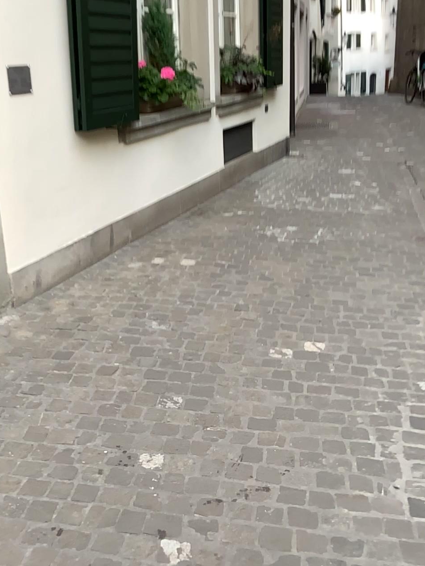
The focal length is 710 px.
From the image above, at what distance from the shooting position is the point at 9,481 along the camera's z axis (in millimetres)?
2385

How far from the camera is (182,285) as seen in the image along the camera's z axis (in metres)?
4.23

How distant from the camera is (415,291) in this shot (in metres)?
4.23

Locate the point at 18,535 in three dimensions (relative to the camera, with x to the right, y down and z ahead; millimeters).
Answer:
(-588, 768, 2142)

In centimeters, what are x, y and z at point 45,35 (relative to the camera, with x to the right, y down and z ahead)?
(-92, -137, 389)

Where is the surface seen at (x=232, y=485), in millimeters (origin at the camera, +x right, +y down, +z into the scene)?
(67, 682, 2401)

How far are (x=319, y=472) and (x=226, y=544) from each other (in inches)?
19.9

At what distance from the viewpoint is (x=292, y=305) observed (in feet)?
13.0

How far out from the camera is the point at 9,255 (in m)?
3.80

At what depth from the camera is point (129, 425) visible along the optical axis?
2.74 meters

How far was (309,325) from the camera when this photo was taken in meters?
3.71

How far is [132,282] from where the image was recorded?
426cm

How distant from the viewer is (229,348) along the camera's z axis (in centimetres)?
342

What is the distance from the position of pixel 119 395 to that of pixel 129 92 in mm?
2572
